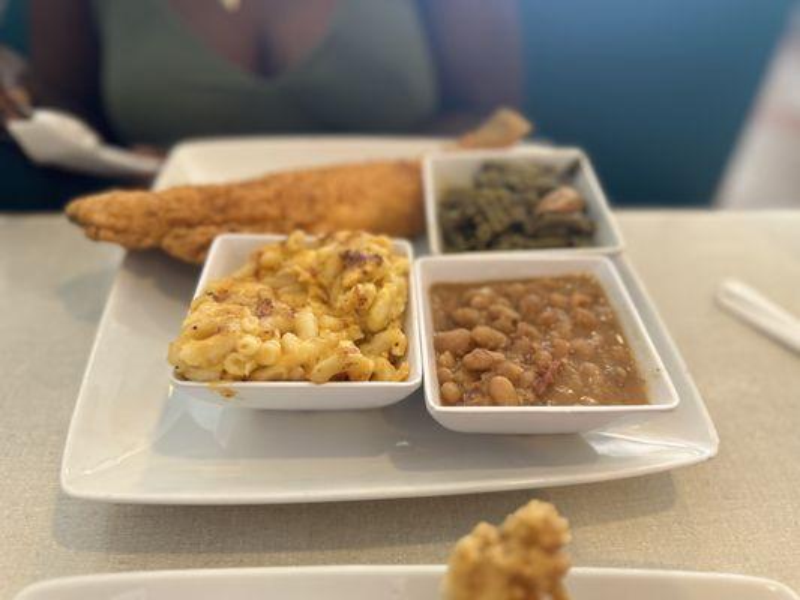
Q: How far away from the viewer does the bowl of baked beans at pixel (535, 345) sit?
(A) 248 millimeters (B) 393 millimeters
A: (B)
Q: whats closer to the camera the fried fish fillet at pixel (278, 203) or the macaroni and cheese at pixel (300, 315)
(A) the macaroni and cheese (B) the fried fish fillet
A: (A)
Q: More than 300 millimeters between the camera and the white napkin at pixel (75, 146)?
(A) No (B) Yes
A: (B)
Q: At what distance from the camera does pixel (116, 368) appear?
(A) 402 millimeters (B) 583 millimeters
A: (A)
Q: The white square plate at pixel (314, 444) is how far from the camera?
(A) 377 millimeters (B) 175 millimeters
A: (A)
Q: How far is it from the macaroni and cheese at pixel (300, 315) over to the bowl of baked beans at pixel (535, 345)?
(A) 196 millimeters (B) 54 millimeters (C) 103 millimeters
A: (C)
Q: what is distance of pixel (11, 282) to the camera
(A) 833 millimeters (B) 1461 millimeters (C) 2563 millimeters (D) 475 millimeters
A: (D)
Q: which of pixel (86, 44) and pixel (664, 434) does the camera see from farther away
(A) pixel (664, 434) (B) pixel (86, 44)
A: (B)
